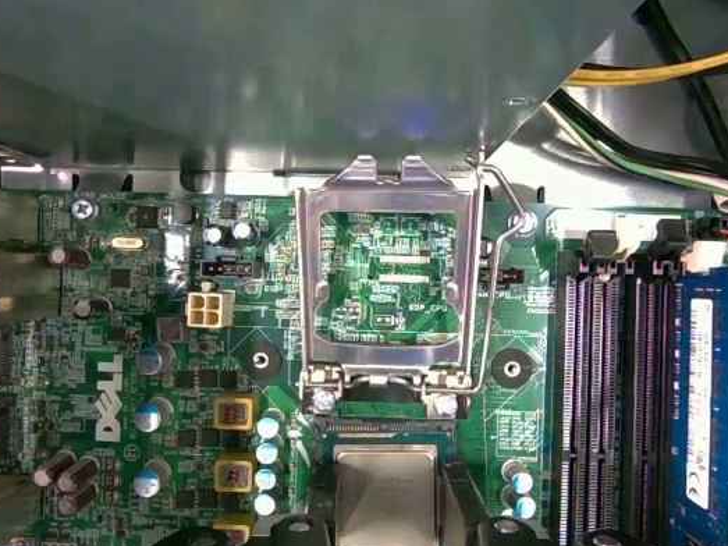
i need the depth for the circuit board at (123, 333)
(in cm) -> 16.6 centimeters.
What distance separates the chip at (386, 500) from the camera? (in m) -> 0.157 meters.
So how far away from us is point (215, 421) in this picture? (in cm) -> 16.0 centimeters.
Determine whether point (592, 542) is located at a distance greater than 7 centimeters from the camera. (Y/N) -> Y.
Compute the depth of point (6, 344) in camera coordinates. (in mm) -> 166 millimeters.
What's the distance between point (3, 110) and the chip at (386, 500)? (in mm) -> 136 millimeters.
